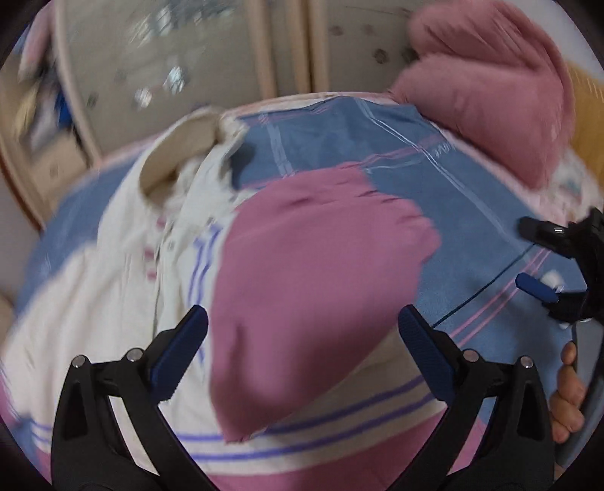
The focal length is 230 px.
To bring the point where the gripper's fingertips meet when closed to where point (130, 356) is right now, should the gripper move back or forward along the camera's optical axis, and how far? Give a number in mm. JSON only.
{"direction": "back", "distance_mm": 72}

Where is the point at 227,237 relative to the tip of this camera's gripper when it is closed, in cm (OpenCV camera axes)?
(-6.2, -3.7, 5.4)

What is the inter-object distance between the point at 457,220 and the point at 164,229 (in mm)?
429

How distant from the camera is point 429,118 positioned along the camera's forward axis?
0.614 metres

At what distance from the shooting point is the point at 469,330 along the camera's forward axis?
18.4 centimetres

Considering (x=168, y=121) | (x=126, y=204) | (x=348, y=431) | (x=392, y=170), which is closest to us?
(x=348, y=431)

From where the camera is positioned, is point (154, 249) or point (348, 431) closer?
point (348, 431)

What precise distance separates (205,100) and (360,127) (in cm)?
60.6

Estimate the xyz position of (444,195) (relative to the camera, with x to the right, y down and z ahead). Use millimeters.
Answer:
(241, -77, 340)

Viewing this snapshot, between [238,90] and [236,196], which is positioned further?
[238,90]

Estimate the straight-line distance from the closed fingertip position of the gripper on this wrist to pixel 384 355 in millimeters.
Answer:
90

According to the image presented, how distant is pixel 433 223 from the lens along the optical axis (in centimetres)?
29.9

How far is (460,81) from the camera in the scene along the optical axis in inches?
16.04

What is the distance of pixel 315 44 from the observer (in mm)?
670

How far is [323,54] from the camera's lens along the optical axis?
70.0 centimetres

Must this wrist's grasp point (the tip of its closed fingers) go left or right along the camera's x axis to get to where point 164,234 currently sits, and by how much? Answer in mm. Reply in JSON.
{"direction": "left", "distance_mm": 189}

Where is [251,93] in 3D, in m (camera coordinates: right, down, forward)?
(-0.199, -0.572, 0.756)

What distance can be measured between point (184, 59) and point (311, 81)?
52.5 cm

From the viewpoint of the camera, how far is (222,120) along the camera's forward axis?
1.423 ft

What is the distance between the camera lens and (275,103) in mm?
694

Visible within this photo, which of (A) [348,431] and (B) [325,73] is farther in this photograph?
(B) [325,73]

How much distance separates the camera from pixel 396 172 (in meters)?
0.389

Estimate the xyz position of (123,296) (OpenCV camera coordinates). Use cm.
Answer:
(-22.7, 7.0, 22.4)

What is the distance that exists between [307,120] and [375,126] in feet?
0.595

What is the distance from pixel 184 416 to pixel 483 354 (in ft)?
0.970

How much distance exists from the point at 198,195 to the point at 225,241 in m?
0.154

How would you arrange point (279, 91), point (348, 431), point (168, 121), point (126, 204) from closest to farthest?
1. point (348, 431)
2. point (126, 204)
3. point (168, 121)
4. point (279, 91)
